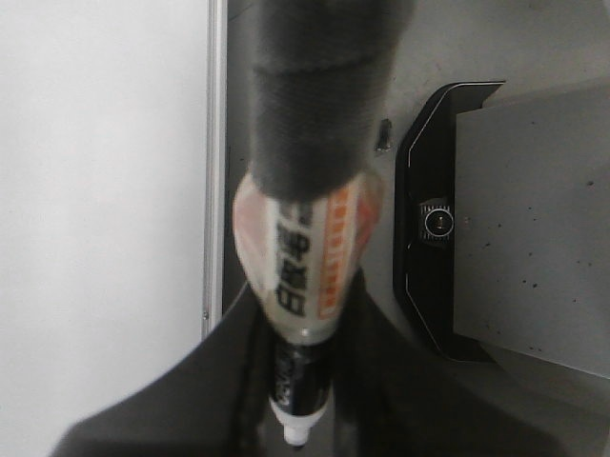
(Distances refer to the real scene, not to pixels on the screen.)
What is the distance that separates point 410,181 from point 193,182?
2.084 feet

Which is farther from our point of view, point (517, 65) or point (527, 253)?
point (517, 65)

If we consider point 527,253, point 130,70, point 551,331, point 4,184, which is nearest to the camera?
point 4,184

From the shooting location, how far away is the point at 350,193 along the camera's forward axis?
7.4 centimetres

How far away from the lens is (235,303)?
107 millimetres

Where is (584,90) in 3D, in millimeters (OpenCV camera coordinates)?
(301, -126, 508)

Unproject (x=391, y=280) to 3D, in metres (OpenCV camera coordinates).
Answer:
(0.186, 0.159, 1.017)

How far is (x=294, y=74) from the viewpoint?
0.060 metres

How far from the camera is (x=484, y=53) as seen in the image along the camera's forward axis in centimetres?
101.0

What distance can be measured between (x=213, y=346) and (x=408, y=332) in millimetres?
986

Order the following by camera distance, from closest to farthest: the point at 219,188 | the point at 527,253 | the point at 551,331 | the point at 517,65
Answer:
the point at 219,188
the point at 551,331
the point at 527,253
the point at 517,65

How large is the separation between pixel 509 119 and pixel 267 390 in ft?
2.088

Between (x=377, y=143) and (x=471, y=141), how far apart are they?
29.4 centimetres

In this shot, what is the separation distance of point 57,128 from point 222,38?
0.146 metres

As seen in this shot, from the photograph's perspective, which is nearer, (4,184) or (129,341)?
(4,184)

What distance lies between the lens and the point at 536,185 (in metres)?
0.583

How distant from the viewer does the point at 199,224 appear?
35.0 centimetres

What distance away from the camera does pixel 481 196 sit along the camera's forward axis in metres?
0.711

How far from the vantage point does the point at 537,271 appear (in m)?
0.576

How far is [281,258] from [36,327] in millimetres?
239

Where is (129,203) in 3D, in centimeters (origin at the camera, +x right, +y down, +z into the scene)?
(-11.5, -0.3, 30.7)

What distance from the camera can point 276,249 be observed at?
8.4 centimetres

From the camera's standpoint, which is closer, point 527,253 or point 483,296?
point 527,253
